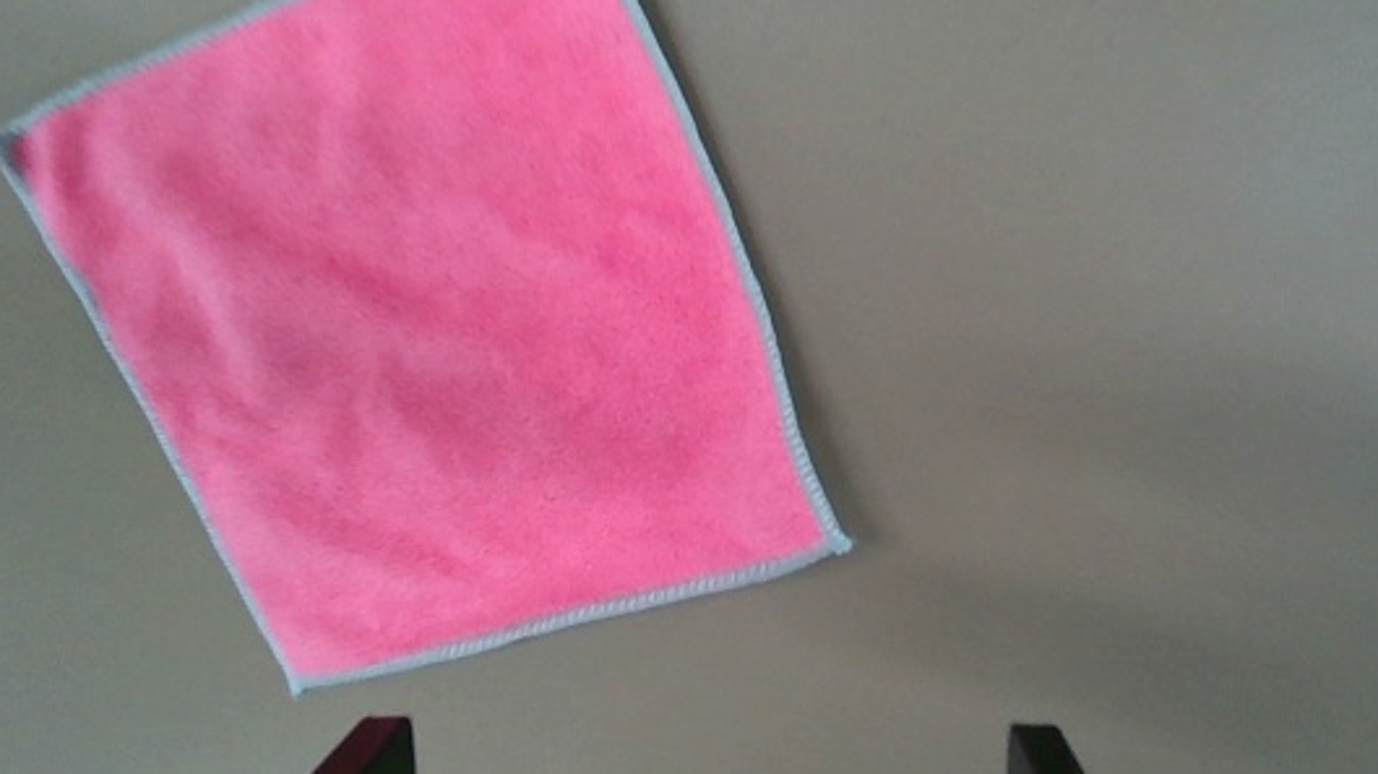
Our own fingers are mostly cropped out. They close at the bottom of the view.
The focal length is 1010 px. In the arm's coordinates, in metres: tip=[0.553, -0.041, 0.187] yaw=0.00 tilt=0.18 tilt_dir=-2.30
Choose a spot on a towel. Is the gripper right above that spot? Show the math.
Towel: pixel (397, 243)
Where the gripper would land: (815, 415)
Offset right in the picture ≈ -0.144 m
Offset up in the picture ≈ 0.059 m
Picture right, in the arm's axes = (cos(yaw), sin(yaw)) = (cos(0.00), sin(0.00)) = (1.000, 0.000)
Picture up, in the arm's axes = (-sin(yaw), cos(yaw)) = (0.000, 1.000)
Move = offset right * picture right + offset up * picture up = -0.144 * (1.000, 0.000) + 0.059 * (0.000, 1.000) = (-0.144, 0.059) m
New position = tip + move = (0.553, -0.041) + (-0.144, 0.059) = (0.409, 0.018) m
Length of the move = sqrt((-0.144)^2 + 0.059^2) = 0.156 m
Lined up (within 0.02 m)? 0.156 >= 0.02, so no
